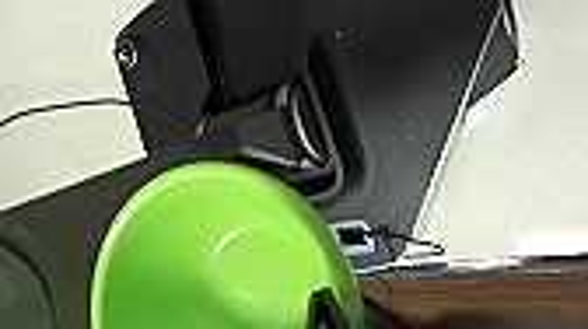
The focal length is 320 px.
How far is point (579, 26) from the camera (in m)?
0.544
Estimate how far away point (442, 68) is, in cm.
37.9
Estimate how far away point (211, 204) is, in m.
0.176
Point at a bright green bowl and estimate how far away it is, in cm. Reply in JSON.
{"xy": [222, 253], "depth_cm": 19.1}
